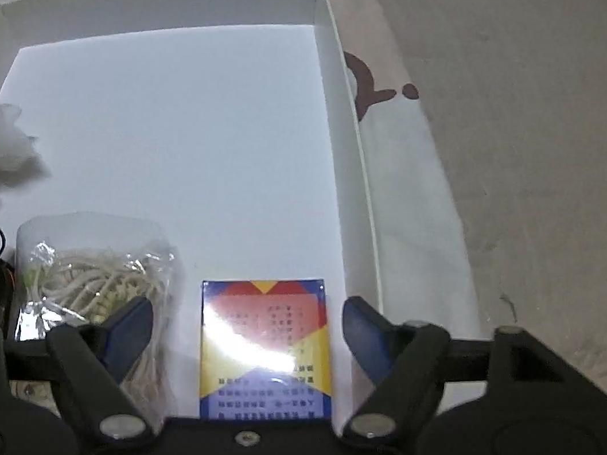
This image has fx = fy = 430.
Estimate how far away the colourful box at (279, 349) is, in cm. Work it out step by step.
Physical span ≈ 5.8 cm
Endpoints: (201, 351), (328, 349)
Span in the image = √((328 − 201)² + (351 − 349)²) = 127 px
Distance = focal length × physical span ÷ span in the image = 430 × 5.8 ÷ 127 = 19.6 cm
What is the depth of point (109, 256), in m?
0.20
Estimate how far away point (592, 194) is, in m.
0.25
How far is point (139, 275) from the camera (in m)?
0.20
